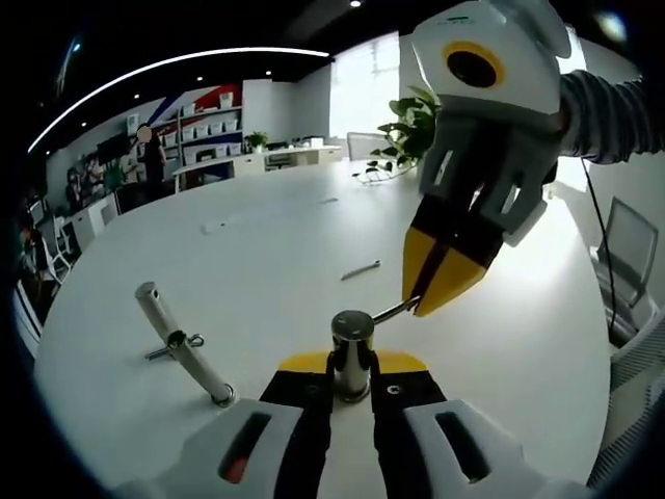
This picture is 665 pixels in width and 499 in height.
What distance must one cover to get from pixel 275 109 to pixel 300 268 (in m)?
5.644

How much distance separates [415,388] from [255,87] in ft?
19.439

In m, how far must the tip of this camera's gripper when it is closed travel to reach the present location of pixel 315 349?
0.048

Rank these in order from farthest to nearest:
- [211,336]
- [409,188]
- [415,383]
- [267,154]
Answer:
1. [267,154]
2. [409,188]
3. [211,336]
4. [415,383]

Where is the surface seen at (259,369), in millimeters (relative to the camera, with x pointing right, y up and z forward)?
(-63, -82, 133)

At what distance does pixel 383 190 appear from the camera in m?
0.576

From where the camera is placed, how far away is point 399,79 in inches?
84.59

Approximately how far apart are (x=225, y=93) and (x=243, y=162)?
315.2 centimetres

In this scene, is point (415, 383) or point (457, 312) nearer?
point (415, 383)

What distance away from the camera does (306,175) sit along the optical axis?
782 millimetres

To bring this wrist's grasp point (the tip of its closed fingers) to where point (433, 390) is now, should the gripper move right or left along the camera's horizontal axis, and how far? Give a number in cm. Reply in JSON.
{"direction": "right", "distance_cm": 2.8}

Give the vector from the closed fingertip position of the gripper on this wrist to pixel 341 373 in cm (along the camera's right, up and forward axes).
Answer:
(-0.7, -0.6, -0.9)

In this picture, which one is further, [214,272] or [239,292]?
[214,272]

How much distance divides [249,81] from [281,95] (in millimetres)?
912

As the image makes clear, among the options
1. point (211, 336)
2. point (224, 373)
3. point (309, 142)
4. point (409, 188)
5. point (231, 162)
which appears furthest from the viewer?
point (309, 142)

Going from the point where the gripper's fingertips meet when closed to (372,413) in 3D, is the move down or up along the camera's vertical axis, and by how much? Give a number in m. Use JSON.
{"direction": "down", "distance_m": 0.039}

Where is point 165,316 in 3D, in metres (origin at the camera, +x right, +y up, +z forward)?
(-0.132, -0.045, 0.114)

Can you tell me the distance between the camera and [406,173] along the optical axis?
0.870 metres

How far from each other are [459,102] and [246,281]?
0.805ft

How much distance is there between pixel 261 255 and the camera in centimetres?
27.2

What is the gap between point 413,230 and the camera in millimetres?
122

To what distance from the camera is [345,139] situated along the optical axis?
3.687 metres

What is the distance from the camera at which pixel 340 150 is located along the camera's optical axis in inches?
126.38

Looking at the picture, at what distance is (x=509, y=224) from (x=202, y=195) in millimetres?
774

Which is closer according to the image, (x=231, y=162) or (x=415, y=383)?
(x=415, y=383)

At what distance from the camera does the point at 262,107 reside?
4.102m

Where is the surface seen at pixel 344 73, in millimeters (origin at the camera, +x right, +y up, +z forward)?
(-59, 3402, 3103)
